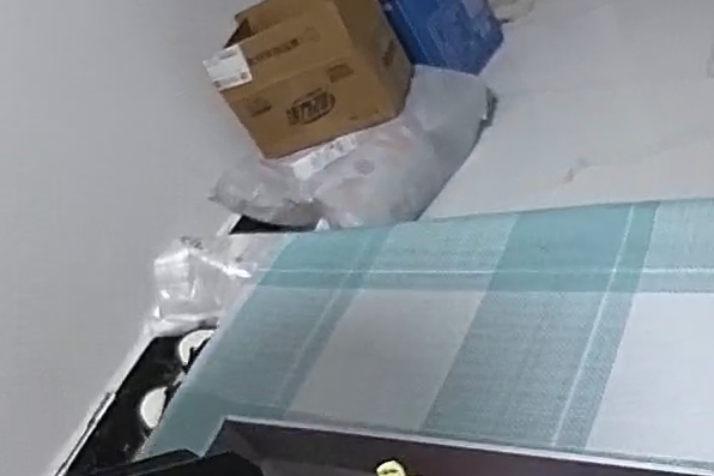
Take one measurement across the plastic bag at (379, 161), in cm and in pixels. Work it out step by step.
Real size ≈ 42.6 cm
Opposite edges: (269, 222), (491, 101)
Size in the image = sqrt((491 - 269)^2 + (222 - 101)^2) = 253 px
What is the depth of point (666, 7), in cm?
126.6
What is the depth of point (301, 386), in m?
0.341
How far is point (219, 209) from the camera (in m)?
1.252
